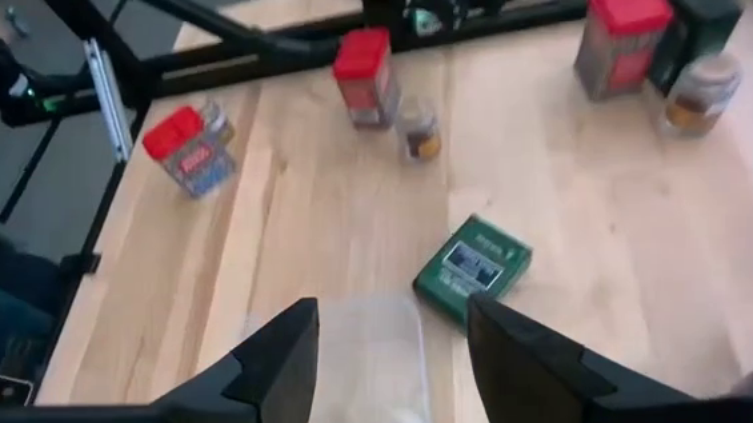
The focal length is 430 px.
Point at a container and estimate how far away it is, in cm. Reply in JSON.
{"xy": [627, 24], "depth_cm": 34.6}
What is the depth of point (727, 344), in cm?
29.3
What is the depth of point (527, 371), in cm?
7.4
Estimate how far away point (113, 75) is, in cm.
56.6
